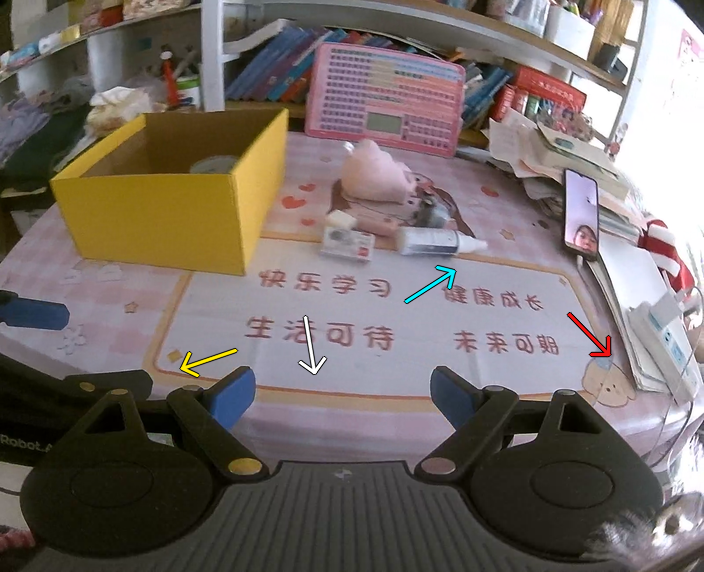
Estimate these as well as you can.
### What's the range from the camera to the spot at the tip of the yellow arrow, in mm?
256

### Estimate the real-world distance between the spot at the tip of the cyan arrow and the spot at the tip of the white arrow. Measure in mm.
211

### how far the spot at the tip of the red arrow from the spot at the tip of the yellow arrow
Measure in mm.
481

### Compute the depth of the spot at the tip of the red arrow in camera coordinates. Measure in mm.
309

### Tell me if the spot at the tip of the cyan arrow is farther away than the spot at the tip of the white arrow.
yes

